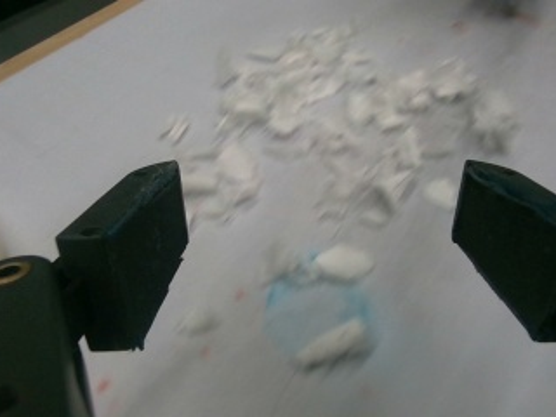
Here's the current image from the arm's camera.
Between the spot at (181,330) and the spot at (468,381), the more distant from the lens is the spot at (181,330).
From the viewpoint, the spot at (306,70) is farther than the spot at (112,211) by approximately 0.208 m.
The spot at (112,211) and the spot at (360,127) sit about 0.183 m from each other.
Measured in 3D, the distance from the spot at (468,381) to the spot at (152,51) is 0.361 m.
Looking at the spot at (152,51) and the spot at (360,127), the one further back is the spot at (152,51).
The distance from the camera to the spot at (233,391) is 0.154 m.
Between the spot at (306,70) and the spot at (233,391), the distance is 0.229 m.
